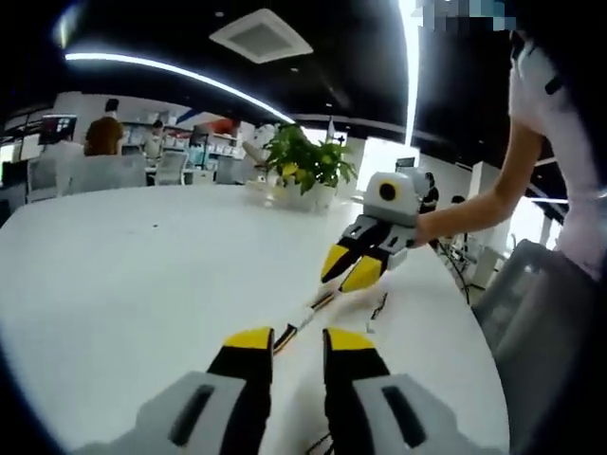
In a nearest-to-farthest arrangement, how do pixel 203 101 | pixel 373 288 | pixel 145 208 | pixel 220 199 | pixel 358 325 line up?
pixel 358 325 → pixel 373 288 → pixel 145 208 → pixel 220 199 → pixel 203 101

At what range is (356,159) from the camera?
5145 millimetres

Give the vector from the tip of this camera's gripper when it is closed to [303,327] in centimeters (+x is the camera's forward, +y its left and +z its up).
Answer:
(5.4, -0.5, -3.8)

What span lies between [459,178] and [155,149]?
22.626 feet

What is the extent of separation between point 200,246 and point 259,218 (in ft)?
0.867

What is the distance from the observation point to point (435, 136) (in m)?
3.488

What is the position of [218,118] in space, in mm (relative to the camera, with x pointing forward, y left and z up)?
(4995, 2550, 3590)

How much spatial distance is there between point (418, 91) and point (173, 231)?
3.950m

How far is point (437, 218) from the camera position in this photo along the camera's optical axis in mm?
275

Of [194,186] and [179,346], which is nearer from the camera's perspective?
[179,346]

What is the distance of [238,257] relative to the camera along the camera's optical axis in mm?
294

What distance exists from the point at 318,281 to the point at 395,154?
17.956ft

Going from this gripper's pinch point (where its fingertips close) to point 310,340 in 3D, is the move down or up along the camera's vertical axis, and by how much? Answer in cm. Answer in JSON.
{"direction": "down", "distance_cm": 4.4}

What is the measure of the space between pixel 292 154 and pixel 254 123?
615.7 cm

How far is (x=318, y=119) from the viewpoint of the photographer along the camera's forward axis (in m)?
5.024

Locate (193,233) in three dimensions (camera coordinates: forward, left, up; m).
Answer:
(0.339, 0.206, 0.004)

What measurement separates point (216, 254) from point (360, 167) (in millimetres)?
5459

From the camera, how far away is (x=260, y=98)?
4.260 metres

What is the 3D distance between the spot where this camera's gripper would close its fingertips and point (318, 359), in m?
0.057

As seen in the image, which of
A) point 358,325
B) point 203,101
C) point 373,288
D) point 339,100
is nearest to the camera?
point 358,325

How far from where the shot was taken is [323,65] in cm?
255.9

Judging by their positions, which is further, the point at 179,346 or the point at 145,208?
the point at 145,208

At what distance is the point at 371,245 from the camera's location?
25.8 cm

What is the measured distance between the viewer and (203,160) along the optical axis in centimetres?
361.2

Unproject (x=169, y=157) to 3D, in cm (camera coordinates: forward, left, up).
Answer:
(250.4, 211.5, 124.7)

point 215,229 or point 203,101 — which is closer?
point 215,229

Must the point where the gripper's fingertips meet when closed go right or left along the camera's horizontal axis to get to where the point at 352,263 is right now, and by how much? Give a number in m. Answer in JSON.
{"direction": "right", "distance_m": 0.061}
